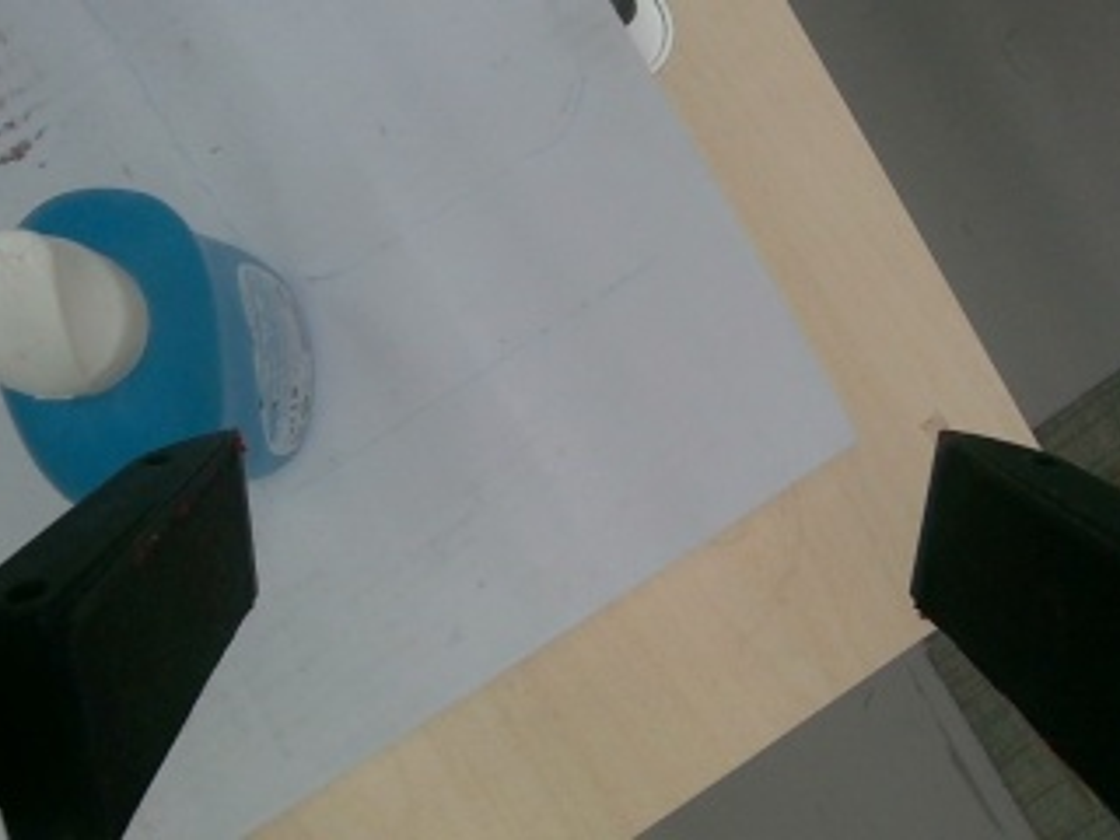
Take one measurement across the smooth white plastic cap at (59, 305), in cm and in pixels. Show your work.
Actual span ≈ 3.2 cm
Edges: (59, 239), (59, 397)
Apparent span = 397 - 239 = 158 px
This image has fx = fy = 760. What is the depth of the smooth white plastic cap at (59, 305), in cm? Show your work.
Distance = focal length · actual span / apparent span = 760 · 3.2 / 158 = 15.4 cm
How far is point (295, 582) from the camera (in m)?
0.348
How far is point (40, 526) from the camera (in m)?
0.336
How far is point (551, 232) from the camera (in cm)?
35.6
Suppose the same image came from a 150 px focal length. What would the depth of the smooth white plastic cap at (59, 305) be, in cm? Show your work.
Distance = focal length · actual span / apparent span = 150 · 3.2 / 158 = 3.0 cm
